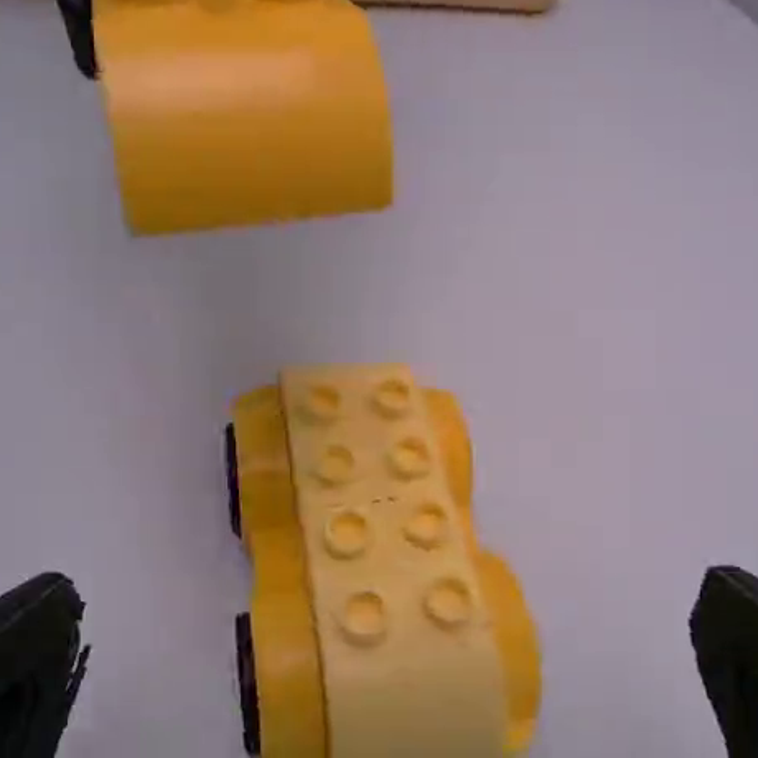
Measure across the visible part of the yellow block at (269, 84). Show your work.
Physical size ≈ 3.2 cm
Edge pixels: (106, 102), (381, 73)
Size in pixels = √((381 - 106)² + (102 - 73)²) = 277 px
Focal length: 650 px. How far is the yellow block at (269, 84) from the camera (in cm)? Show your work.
Distance = focal length · physical size / size in pixels = 650 · 3.2 / 277 = 7.5 cm
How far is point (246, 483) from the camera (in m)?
0.14
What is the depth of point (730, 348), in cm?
23.6
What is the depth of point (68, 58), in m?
0.30
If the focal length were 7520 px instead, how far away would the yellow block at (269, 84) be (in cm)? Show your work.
Distance = focal length · physical size / size in pixels = 7520 · 3.2 / 277 = 86.9 cm
